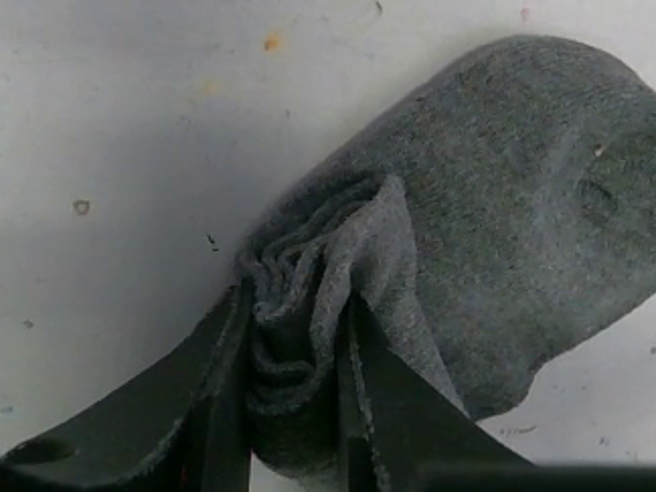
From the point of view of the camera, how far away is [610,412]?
0.778ft

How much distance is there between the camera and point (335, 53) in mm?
145

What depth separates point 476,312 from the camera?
0.580 ft

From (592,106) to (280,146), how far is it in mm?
71

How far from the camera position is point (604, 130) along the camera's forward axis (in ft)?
0.58

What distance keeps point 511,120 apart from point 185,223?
70 millimetres

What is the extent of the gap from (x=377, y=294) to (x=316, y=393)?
1.19 inches

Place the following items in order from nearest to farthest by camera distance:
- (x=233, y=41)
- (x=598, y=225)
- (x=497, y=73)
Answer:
(x=233, y=41), (x=497, y=73), (x=598, y=225)

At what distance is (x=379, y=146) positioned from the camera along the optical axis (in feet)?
0.51

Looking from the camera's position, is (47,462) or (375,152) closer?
(47,462)

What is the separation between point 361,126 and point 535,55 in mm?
41

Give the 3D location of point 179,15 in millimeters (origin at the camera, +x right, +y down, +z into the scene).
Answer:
(-24, -38, 129)

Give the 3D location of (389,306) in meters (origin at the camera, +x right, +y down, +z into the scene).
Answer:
(0.012, 0.012, 0.160)

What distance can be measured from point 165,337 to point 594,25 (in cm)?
11.4

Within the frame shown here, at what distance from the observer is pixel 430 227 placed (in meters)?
0.16

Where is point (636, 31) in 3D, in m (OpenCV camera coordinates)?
(0.071, -0.050, 0.180)

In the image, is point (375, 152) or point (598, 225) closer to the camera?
point (375, 152)

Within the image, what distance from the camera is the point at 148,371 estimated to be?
10.1cm

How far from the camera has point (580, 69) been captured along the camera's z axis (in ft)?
0.55

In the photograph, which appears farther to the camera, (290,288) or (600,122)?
(600,122)

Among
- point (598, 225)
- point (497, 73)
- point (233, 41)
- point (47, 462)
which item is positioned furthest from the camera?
point (598, 225)

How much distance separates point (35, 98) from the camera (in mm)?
123

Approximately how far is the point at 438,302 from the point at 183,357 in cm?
7.8
